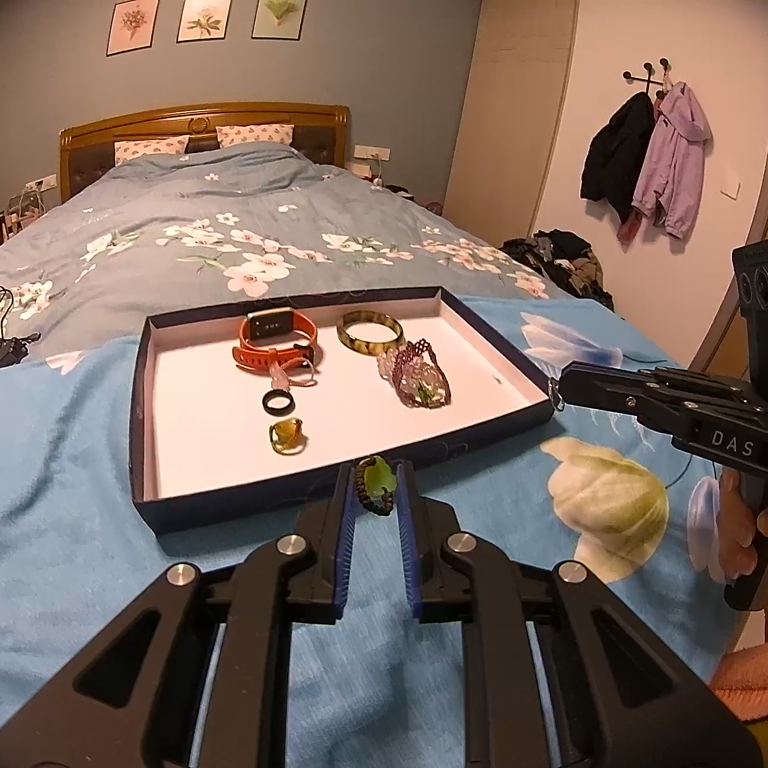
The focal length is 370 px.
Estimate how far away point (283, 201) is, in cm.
111.0
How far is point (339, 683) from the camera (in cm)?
11.8
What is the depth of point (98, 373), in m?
0.235
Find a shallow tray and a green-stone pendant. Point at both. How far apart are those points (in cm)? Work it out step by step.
Shallow tray: pixel (142, 378), depth ≈ 21.9 cm
Green-stone pendant: pixel (374, 480), depth ≈ 12.7 cm
Difference in the image plane ≈ 16.7 cm
Depth difference = 21.9 − 12.7 = 9.2 cm
Distance = √(difference in the image plane² + depth difference²) = √(16.7² + 9.2²) = 19.1 cm
